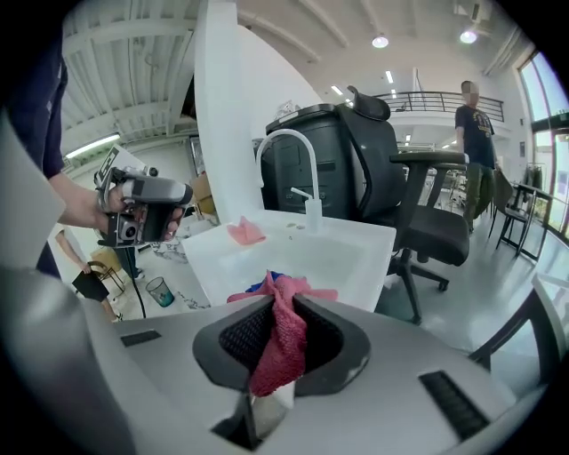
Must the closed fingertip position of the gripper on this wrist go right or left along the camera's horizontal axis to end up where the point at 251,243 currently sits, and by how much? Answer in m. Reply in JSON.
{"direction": "left", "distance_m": 0.140}

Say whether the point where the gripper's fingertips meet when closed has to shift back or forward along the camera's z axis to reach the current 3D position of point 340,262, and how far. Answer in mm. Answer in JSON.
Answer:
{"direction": "forward", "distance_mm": 279}

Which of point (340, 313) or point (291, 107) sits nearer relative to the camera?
point (340, 313)

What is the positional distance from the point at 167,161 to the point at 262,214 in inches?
141.73

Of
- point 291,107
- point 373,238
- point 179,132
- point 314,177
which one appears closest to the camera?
point 373,238

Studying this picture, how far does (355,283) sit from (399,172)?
778 millimetres

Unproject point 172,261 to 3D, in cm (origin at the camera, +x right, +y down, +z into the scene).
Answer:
(-71.3, 20.1, 68.3)

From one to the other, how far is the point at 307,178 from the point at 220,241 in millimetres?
563

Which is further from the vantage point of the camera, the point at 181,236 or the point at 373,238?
the point at 181,236

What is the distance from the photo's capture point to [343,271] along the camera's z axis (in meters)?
0.375

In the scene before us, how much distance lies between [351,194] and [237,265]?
66.3cm

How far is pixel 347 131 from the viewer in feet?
1.631

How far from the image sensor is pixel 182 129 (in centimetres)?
220.5

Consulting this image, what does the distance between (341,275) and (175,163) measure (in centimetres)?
404.8

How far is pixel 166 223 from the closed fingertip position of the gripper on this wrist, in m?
0.178

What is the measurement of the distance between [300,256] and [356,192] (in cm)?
49.2

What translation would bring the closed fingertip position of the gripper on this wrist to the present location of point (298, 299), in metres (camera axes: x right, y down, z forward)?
(0.016, 0.000, -0.012)

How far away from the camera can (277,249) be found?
1.869 ft

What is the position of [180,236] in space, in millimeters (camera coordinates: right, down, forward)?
(-653, 44, 705)

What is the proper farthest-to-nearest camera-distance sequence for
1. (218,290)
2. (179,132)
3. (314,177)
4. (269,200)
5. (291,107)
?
(179,132), (269,200), (291,107), (314,177), (218,290)

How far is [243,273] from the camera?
0.477 metres

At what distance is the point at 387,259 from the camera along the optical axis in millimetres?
253

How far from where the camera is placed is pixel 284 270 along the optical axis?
52.7cm

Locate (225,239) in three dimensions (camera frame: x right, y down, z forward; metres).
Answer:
(-0.278, 0.045, 0.588)

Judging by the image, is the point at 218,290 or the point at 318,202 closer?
the point at 218,290

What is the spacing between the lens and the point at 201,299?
2.823ft

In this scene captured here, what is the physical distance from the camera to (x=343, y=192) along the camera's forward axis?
0.668m
